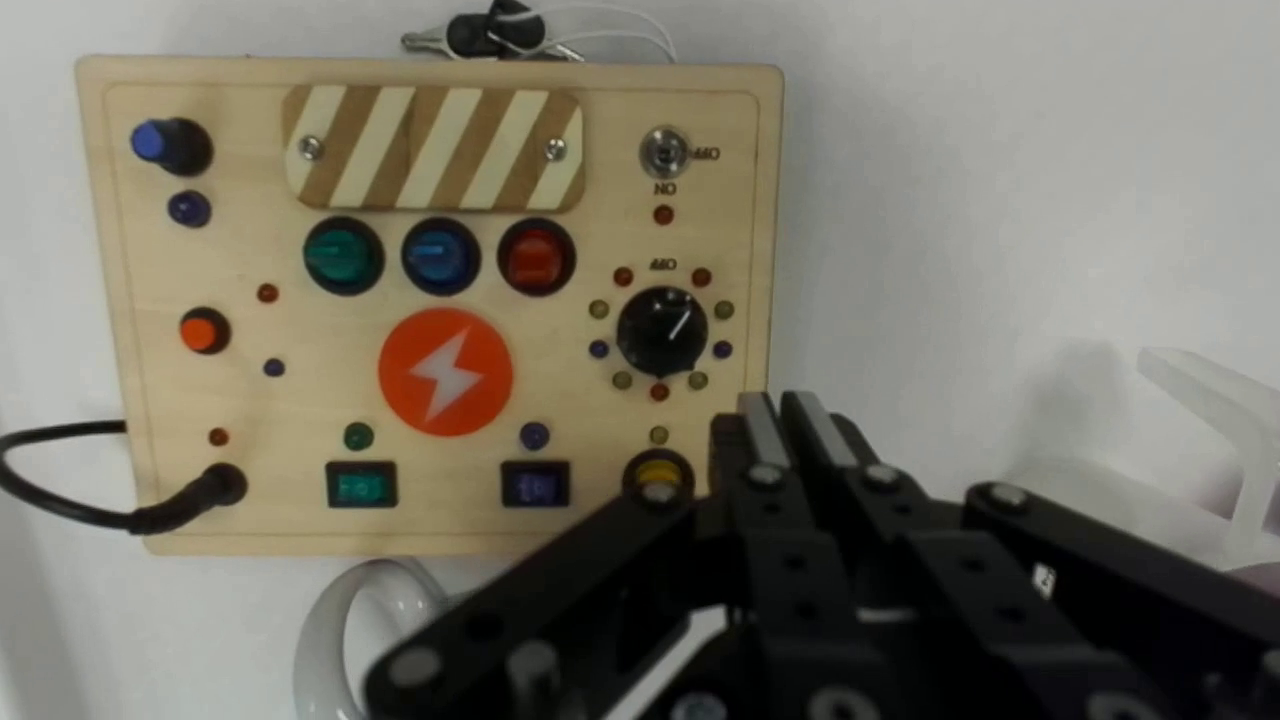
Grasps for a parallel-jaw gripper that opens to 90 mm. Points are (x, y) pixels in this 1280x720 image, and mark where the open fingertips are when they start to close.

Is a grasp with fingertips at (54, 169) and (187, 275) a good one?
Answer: No

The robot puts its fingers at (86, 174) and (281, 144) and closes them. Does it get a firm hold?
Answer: Yes

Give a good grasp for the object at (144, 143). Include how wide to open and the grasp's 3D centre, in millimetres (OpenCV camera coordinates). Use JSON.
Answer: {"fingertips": [[124, 154], [235, 138]], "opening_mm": 32, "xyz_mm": [-129, -60, 206]}

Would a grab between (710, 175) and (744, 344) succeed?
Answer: No

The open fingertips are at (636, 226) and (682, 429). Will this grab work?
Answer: Yes

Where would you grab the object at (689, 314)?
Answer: [[583, 337], [745, 323]]

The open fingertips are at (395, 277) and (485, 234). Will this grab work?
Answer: Yes

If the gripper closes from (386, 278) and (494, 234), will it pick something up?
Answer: Yes

